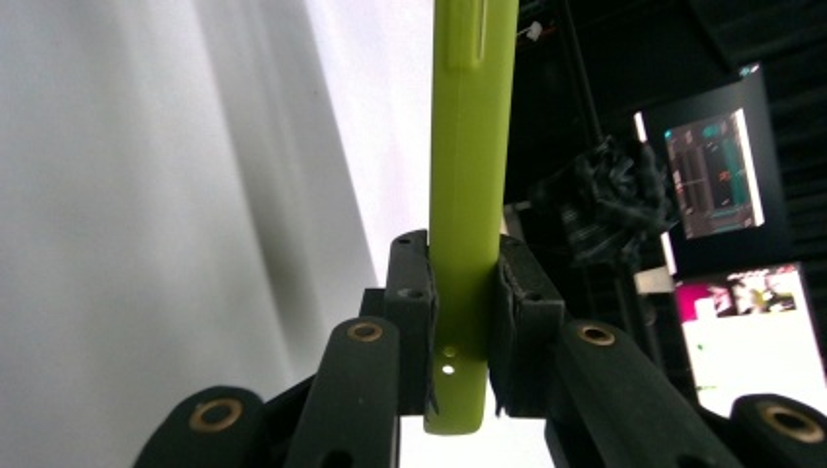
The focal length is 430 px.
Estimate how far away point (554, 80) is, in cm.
146.8
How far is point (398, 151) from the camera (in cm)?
26.5
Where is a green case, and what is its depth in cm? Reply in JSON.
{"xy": [474, 24], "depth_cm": 7.5}
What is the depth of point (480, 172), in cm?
8.3
